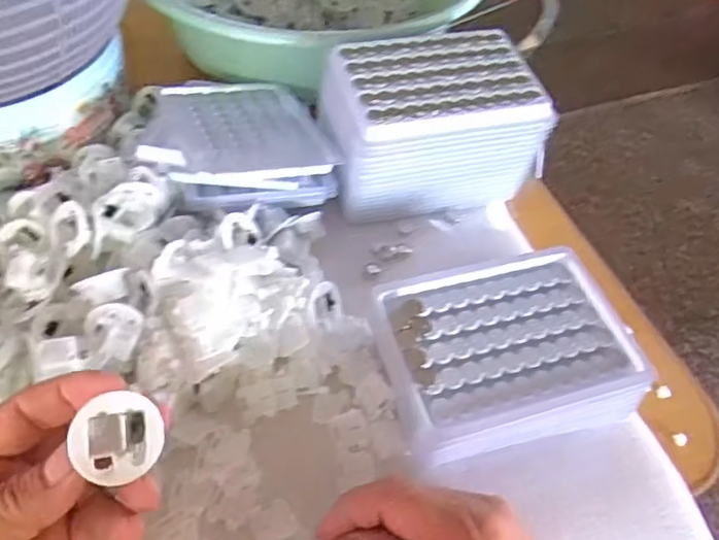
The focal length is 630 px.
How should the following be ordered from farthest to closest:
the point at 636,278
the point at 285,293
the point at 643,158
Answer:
the point at 643,158 → the point at 636,278 → the point at 285,293

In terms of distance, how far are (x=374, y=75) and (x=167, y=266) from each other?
0.173 metres

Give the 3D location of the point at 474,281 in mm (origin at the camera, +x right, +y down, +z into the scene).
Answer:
(68, 7, 371)

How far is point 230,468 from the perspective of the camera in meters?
0.325

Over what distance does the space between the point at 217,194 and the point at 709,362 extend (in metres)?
1.236

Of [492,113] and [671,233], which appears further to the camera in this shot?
[671,233]

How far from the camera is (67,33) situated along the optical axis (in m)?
0.367

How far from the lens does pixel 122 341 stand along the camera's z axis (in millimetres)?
326

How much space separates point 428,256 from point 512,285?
7.7 centimetres

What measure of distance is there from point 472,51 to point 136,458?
0.329 meters

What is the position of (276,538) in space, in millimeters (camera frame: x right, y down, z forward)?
(-40, 130, 306)

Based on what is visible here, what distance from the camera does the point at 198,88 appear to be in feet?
1.577

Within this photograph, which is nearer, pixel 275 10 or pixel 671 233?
pixel 275 10

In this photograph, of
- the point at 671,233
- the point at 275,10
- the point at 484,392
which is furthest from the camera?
the point at 671,233

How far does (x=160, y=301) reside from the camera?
1.122 ft

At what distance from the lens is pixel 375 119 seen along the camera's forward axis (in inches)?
14.65

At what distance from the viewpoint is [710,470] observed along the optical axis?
36.2 centimetres

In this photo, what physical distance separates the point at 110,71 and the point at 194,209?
0.426 ft

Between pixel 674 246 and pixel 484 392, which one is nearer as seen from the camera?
pixel 484 392

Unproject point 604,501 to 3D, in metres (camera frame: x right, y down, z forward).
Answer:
(0.130, 0.123, 0.334)

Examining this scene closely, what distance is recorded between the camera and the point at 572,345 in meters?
0.347

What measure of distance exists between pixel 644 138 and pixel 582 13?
0.562 m

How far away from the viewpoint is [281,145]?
413 mm
